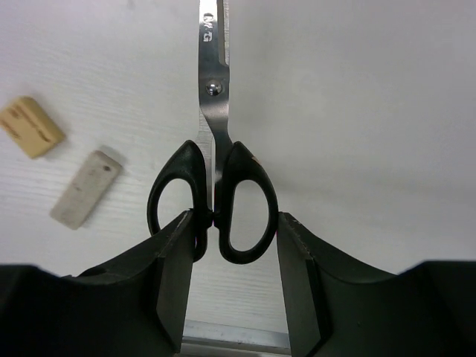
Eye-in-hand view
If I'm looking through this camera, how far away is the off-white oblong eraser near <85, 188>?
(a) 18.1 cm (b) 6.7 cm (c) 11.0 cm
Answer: (a) 18.1 cm
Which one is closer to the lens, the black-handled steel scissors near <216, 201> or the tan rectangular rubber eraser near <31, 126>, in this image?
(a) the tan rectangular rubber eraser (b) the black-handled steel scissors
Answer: (b) the black-handled steel scissors
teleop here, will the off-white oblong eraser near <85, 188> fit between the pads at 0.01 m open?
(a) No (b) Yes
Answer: (a) No
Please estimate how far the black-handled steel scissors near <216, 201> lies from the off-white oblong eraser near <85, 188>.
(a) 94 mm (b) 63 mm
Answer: (a) 94 mm
